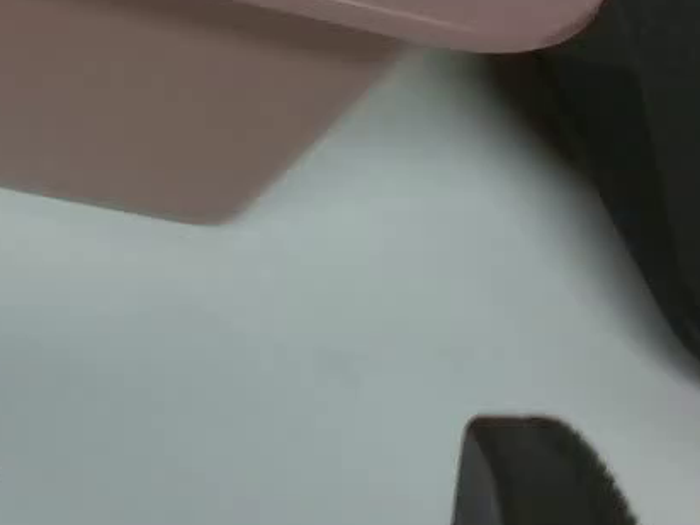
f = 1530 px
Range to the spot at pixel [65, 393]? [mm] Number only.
268
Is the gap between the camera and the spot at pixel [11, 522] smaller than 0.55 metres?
Yes.
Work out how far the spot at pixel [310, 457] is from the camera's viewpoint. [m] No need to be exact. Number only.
0.28
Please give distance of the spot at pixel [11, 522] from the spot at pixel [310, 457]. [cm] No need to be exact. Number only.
6
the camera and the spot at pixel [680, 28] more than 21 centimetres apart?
Yes.
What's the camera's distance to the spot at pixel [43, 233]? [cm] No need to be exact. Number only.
29
